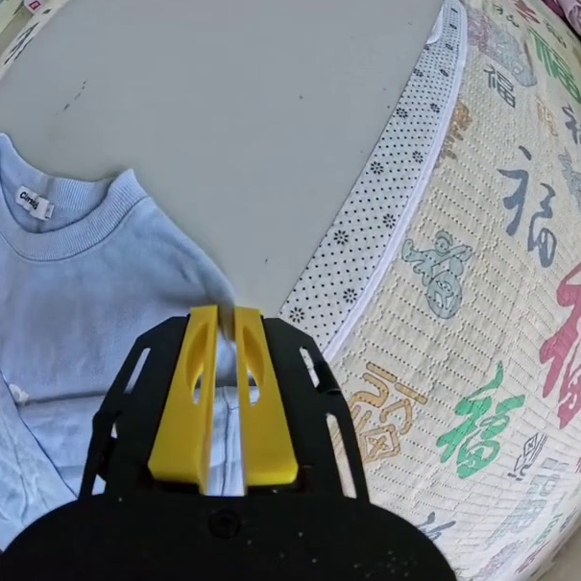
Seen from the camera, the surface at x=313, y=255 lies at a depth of 11 inches.
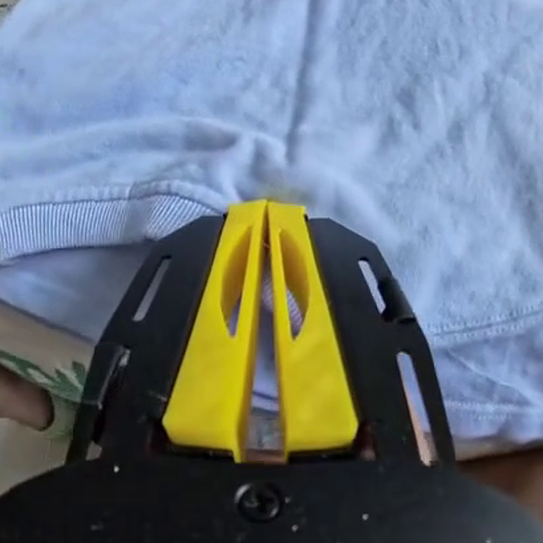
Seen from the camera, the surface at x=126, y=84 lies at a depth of 12 inches.
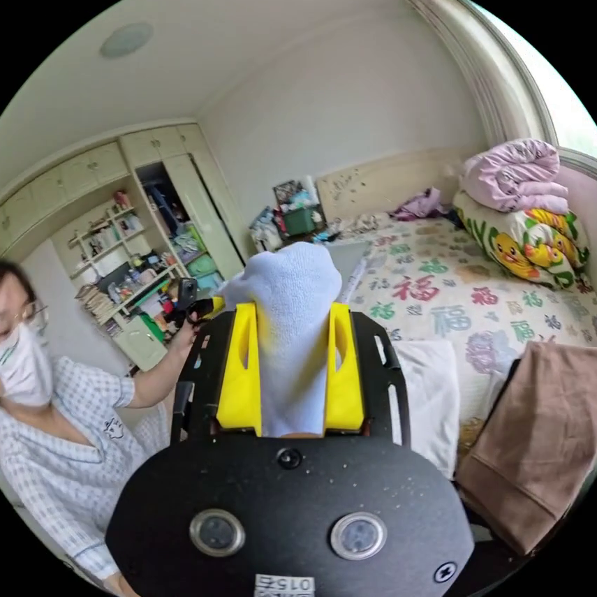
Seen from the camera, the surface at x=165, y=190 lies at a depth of 104 inches.
